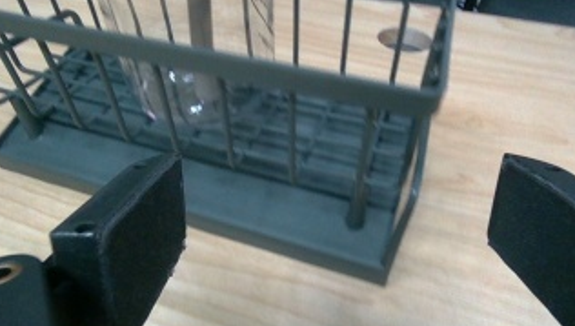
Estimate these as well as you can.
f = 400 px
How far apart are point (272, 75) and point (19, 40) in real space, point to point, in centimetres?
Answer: 18.7 centimetres
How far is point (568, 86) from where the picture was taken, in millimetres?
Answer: 300 millimetres
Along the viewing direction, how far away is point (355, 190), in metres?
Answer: 0.158 metres
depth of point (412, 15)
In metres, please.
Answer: 0.396 metres
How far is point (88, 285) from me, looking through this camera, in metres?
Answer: 0.064 metres
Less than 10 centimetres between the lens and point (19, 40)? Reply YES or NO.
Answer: NO
